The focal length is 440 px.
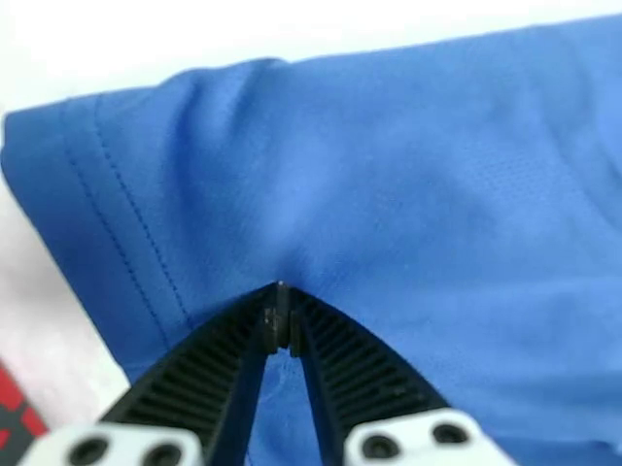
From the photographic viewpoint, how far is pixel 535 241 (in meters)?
0.12

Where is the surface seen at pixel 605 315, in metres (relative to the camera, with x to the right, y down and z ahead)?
(0.093, 0.027, 0.135)

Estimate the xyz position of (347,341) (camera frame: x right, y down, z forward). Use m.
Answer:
(0.011, 0.026, 0.100)

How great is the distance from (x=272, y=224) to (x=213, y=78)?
1.53 inches

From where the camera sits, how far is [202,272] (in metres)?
0.12

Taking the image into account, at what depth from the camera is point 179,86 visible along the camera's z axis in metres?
0.10

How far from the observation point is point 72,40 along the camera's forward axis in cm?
10.2

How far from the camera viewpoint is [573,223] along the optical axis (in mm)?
124

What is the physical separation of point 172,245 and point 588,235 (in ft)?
0.38

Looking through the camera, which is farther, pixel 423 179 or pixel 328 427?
pixel 423 179

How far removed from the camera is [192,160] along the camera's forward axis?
0.11m

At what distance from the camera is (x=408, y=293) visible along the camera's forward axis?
0.424 feet

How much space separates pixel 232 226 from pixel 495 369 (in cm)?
9.5

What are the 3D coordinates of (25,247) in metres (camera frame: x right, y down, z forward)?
(-0.071, 0.005, 0.114)

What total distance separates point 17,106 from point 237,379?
83 millimetres

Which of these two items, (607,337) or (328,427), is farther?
(607,337)

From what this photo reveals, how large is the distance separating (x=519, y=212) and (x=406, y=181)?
0.03 meters

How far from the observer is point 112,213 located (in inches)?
4.39

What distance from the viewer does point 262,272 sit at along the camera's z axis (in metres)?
0.12

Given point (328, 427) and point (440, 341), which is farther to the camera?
point (440, 341)

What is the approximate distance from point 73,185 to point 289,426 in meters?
0.10
